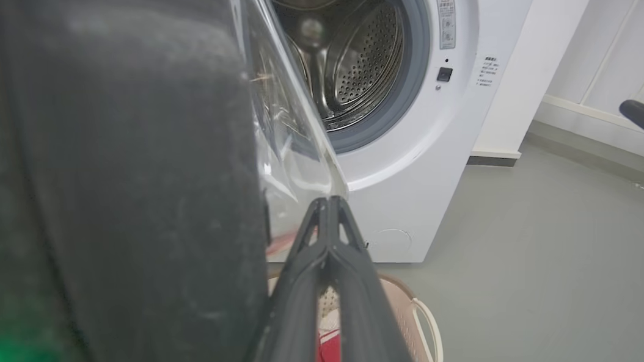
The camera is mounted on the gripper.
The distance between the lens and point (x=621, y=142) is 1.5 metres.
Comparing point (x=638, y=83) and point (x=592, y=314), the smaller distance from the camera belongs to point (x=592, y=314).
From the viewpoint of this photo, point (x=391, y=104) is 0.5 metres away.
